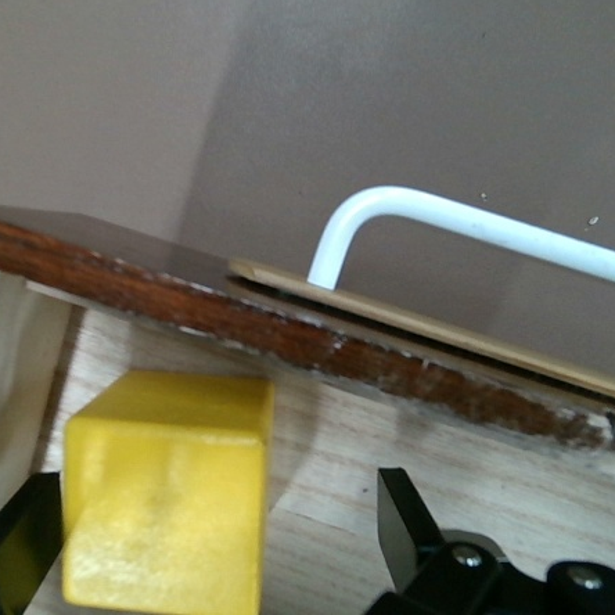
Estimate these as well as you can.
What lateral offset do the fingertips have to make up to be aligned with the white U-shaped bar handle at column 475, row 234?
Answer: right by 6.5 cm
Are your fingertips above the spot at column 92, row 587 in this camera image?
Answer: yes
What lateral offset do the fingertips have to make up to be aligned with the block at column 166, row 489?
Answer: left by 1.1 cm
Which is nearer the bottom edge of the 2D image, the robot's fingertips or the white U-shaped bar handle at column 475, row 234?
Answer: the robot's fingertips
